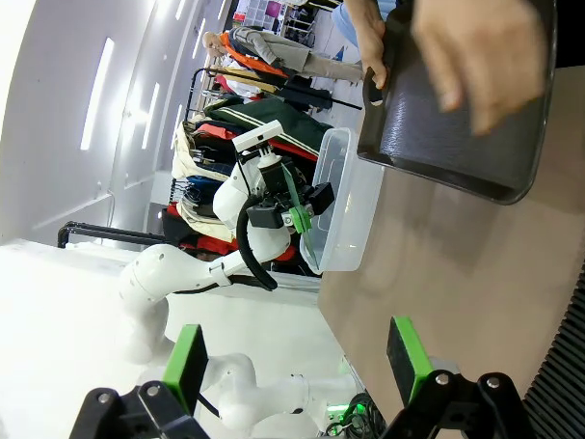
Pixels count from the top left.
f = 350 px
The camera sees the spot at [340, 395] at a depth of 2.9 ft.
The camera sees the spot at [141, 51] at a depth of 12.4 ft.
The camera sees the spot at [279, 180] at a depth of 1.7 ft.
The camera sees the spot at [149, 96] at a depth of 15.3 ft.
